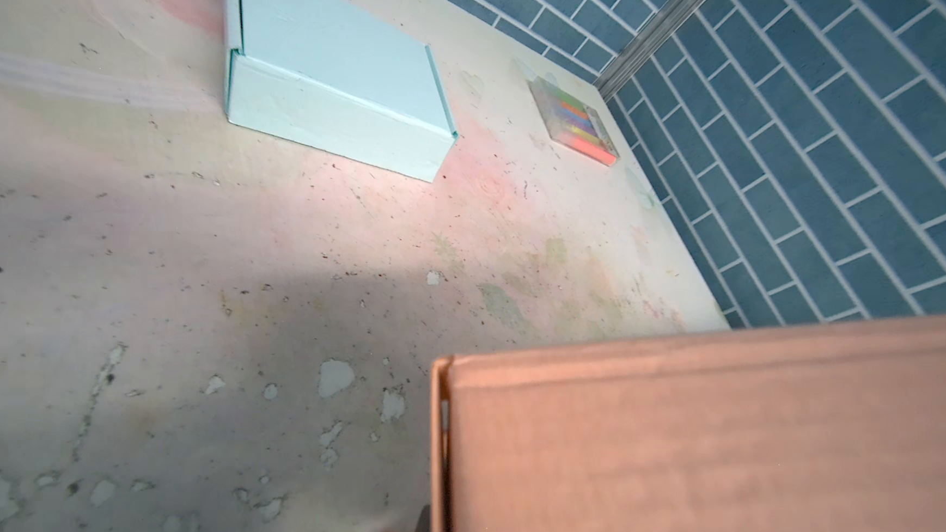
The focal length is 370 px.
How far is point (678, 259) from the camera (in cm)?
57.3
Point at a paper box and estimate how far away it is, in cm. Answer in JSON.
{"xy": [332, 82], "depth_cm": 22.9}
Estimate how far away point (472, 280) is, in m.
0.287
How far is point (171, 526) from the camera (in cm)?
13.8
